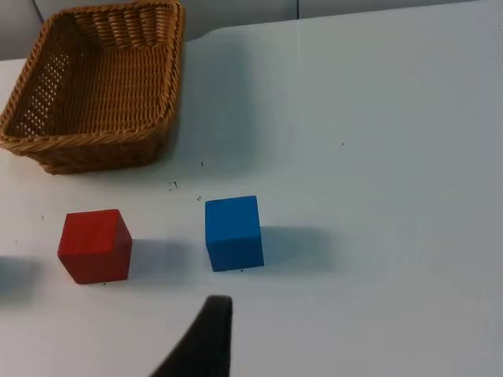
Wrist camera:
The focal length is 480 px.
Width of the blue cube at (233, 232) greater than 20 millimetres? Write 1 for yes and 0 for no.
1
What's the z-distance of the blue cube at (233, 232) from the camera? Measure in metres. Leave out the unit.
0.434
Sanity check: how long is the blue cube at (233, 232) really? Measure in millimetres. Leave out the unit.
70
